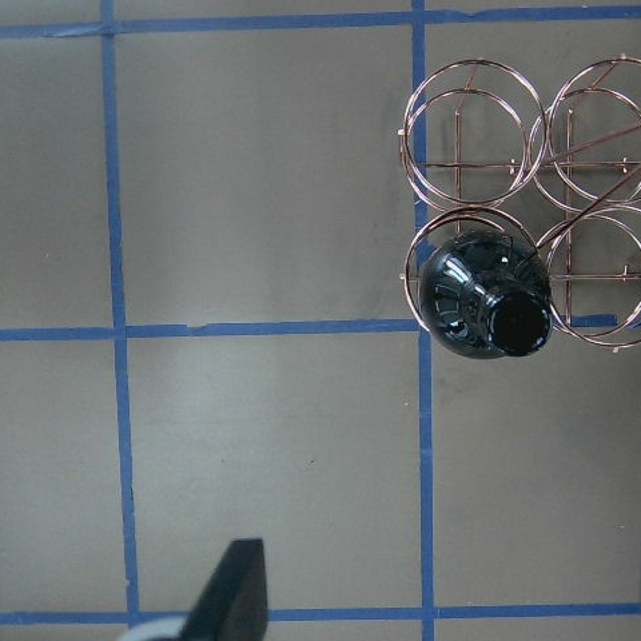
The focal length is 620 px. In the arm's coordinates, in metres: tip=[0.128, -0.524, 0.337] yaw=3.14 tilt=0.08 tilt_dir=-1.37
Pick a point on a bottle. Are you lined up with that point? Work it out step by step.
Bottle: at (470, 267)
Spot straight below the gripper: (427, 388)
Error right in the image ≈ 0.021 m
Error up in the image ≈ 0.084 m
Image right, in the arm's axes = (cos(yaw), sin(yaw)) = (cos(3.14), sin(3.14)) = (-1.000, 0.002)
Image up, in the arm's axes = (-sin(yaw), cos(yaw)) = (-0.002, -1.000)
Move = error right * image right + error up * image up = 0.021 * (-1.000, 0.002) + 0.084 * (-0.002, -1.000) = (-0.021, -0.084) m
New position = tip + move = (0.128, -0.524) + (-0.021, -0.084) = (0.107, -0.608) m
Distance to move = sqrt((-0.021)^2 + (-0.084)^2) = 0.087 m
Lined up (within 0.02 m)? 0.087 >= 0.02, so no
